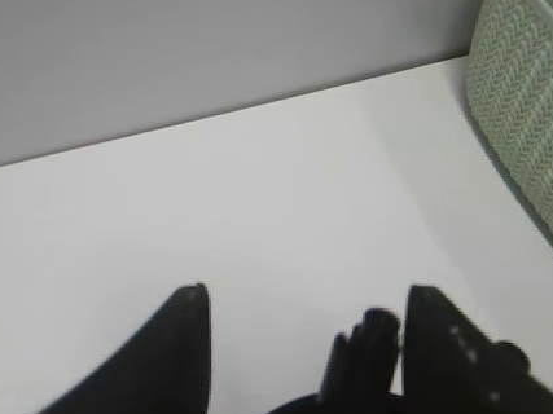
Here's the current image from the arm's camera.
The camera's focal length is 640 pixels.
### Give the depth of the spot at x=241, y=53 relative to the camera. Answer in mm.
282 mm from the camera.

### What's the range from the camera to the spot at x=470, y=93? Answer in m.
It's roughly 0.318 m from the lens.

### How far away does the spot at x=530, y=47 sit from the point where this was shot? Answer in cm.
I'd estimate 25.8 cm.

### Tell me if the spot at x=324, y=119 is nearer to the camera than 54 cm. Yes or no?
Yes

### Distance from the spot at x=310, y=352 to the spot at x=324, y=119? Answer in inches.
~4.7 in

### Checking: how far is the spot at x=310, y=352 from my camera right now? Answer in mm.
It's 250 mm away.

